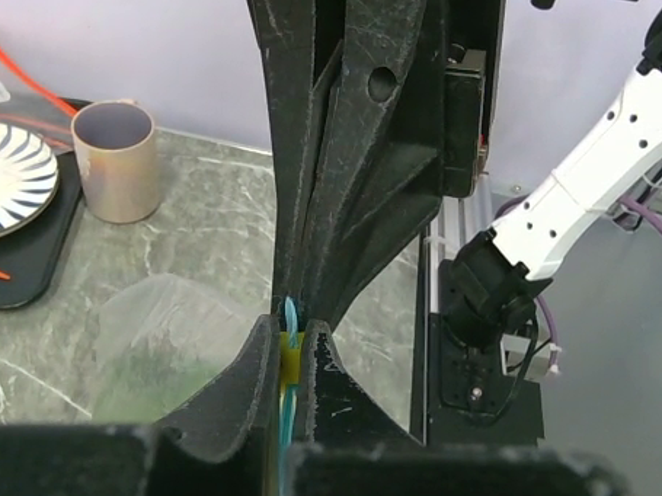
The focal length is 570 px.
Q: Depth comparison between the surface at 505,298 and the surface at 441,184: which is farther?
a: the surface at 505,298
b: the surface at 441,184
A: a
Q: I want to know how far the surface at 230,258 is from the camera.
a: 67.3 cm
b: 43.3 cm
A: a
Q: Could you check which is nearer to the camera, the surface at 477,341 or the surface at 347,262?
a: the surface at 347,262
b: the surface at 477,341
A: a
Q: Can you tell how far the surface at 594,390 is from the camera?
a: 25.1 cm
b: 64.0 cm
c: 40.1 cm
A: b
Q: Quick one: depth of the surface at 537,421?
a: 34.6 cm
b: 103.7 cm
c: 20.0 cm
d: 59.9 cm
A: d
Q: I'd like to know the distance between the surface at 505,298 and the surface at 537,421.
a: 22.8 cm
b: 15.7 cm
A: b
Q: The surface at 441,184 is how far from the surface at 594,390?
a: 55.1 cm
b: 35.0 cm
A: a
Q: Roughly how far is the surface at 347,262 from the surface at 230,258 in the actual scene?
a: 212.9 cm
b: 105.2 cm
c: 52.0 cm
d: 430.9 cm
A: c
